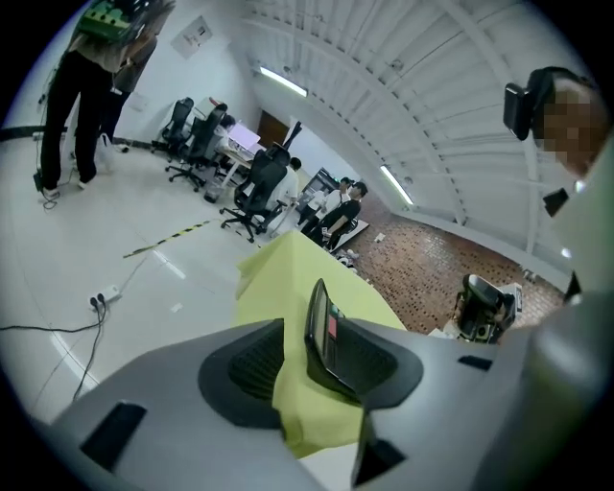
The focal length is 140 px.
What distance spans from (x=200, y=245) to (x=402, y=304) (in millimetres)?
3248

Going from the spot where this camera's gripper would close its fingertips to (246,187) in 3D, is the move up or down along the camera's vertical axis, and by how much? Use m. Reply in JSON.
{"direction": "up", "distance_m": 0.733}

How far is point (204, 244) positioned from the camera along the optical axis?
1191 mm

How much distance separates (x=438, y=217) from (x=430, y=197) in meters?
0.555

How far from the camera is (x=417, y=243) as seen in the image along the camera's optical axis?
289.2 cm

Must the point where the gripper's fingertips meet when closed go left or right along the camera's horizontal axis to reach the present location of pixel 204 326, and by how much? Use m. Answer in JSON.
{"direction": "left", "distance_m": 0.624}

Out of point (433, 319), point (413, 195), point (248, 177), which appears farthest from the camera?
point (413, 195)

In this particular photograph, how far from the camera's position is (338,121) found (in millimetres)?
2655

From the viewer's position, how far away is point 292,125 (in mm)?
4005

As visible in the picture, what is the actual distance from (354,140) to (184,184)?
3.464m

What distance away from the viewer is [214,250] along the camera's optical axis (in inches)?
48.26

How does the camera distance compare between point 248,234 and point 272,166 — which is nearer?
point 272,166

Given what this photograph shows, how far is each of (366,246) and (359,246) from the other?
0.297m

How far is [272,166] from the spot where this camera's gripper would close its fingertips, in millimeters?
1647

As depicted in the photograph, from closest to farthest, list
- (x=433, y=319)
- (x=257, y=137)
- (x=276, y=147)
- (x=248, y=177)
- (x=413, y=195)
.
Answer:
(x=276, y=147) < (x=248, y=177) < (x=433, y=319) < (x=257, y=137) < (x=413, y=195)

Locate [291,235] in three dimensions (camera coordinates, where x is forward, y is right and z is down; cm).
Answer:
(53.7, -7.2, -3.7)

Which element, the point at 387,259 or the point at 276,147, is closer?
the point at 276,147

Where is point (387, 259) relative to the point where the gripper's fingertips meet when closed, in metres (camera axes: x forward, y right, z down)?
(3.289, 1.923, 0.301)

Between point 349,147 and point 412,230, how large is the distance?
103.77 inches

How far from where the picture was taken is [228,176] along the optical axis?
192.7cm

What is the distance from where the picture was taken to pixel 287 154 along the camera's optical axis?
1396mm

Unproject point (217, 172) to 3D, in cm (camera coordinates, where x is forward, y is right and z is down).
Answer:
(236.3, -181.2, -143.1)

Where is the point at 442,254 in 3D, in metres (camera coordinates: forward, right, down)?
(2.239, 2.570, 0.179)

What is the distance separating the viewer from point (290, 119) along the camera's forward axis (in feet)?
11.848

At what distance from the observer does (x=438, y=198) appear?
244.6cm

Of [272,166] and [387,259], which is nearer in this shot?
[272,166]

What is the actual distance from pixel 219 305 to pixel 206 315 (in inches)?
5.01
